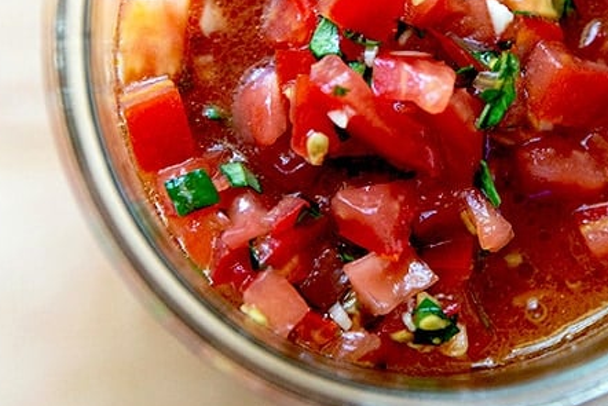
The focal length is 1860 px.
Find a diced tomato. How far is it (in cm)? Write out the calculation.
Pixel: (359, 117)
Edges: (295, 88), (436, 154)
Apparent span = sqrt((436 - 295)^2 + (154 - 88)^2) = 156 px
Physical span ≈ 2.1 cm
Depth = focal length * physical span / apparent span = 1860 * 2.1 / 156 = 25.0 cm
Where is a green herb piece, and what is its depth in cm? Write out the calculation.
Pixel: (495, 87)
Edges: (486, 130), (506, 50)
Apparent span = sqrt((506 - 486)^2 + (130 - 50)^2) = 82 px
Physical span ≈ 1.1 cm
Depth = focal length * physical span / apparent span = 1860 * 1.1 / 82 = 25.0 cm
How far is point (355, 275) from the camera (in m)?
0.25
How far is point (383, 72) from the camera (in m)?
0.25
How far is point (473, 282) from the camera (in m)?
0.26
